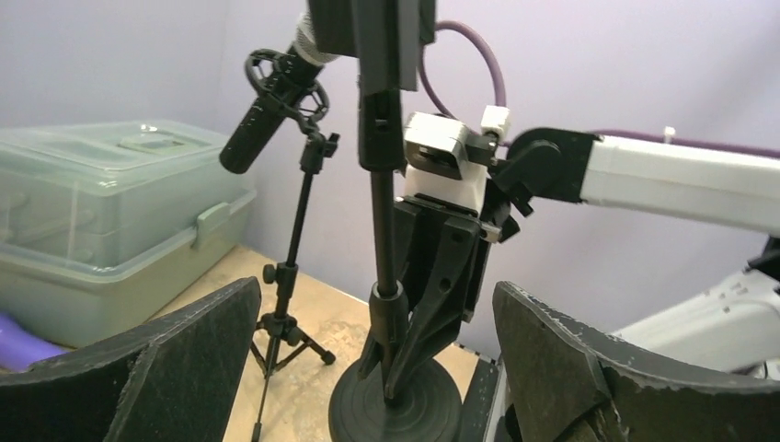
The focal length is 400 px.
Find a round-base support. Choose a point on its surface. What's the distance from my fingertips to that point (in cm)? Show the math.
Where the fingertips would meet: at (375, 288), depth ≈ 14.8 cm
Round-base support: at (423, 419), depth ≈ 30.3 cm
Ahead = object depth - fingertip depth = 30.3 - 14.8 = 15.5 cm
Right of the fingertips ≈ 2.9 cm
Down from the fingertips ≈ 12.6 cm
Total distance = √(ahead² + right² + down²) = √(15.5² + 2.9² + 12.6²) = 20.2 cm
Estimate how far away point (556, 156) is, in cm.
31.1
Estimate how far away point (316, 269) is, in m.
0.833
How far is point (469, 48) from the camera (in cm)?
65.0
